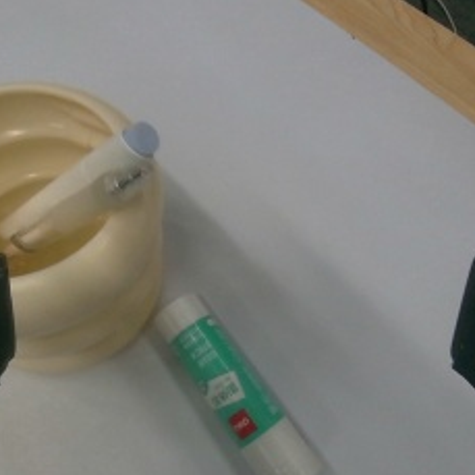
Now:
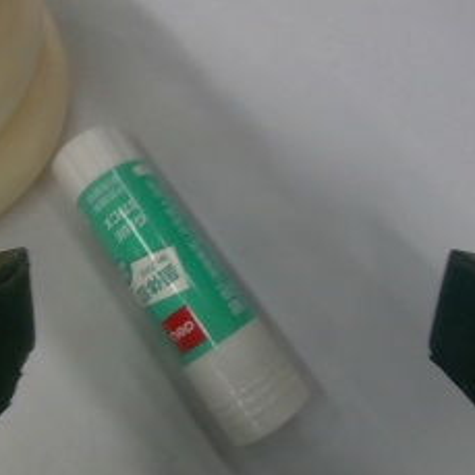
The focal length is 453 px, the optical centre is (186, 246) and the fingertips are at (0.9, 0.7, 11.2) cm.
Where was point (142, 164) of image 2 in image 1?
[212, 318]
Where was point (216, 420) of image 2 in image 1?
out of view
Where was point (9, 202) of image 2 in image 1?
[129, 343]
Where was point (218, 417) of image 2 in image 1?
out of view
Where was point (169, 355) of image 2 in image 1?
[230, 442]
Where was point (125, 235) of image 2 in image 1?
[204, 363]
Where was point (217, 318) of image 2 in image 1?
[262, 416]
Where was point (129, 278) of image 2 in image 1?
[205, 391]
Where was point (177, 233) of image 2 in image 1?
[235, 361]
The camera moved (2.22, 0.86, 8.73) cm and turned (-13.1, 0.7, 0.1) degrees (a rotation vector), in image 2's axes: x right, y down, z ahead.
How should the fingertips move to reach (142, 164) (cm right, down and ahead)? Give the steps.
Same point in image 1: (212, 318)
Lens distortion: small
Corrected for the turn = (212, 318) rotated by (13.1, -0.7, -0.1) degrees = (206, 214)
Parallax in x = 206 - 142 = 64 px
Pixels from centre = 206 - 186 = 20 px
Depth = (focal length * move right - pixels from centre * move ahead) / parallax = (453 * 2.22 - 20 * 8.73) / 64 = (1005.66 - 174.6) / 64 = 831.06 / 64 = 13.0 cm
Right of the camera = (x - centre x) * depth / focal length = (142 - 186) * 13.0 / 453 = -1.3 cm
Down from the camera = (y - centre y) * depth / focal length = (164 - 246) * 13.0 / 453 = -2.4 cm
From the fingertips = (right, down, depth) - fingertips = (-1.3, -2.4, 13.0) - (0.9, 0.7, 11.2) = (-2.2, -3.1, 1.8) cm
Would closing now pinch that exact spot? no
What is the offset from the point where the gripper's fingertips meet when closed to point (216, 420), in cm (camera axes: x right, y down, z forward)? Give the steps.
Same point in image 1: out of view, so can't triangulate
Estimated depth ~ 12.2 cm
Right of the camera = (x - centre x) * depth / focal length = (216 - 186) * 12.2 / 453 = 0.8 cm
Down from the camera = (y - centre y) * depth / focal length = (420 - 246) * 12.2 / 453 = 4.7 cm
From the fingertips = (right, down, depth) - fingertips = (0.8, 4.7, 12.2) - (0.9, 0.7, 11.2) = (-0.1, 4.0, 1.0) cm
Would closing now pinch that exact spot? no
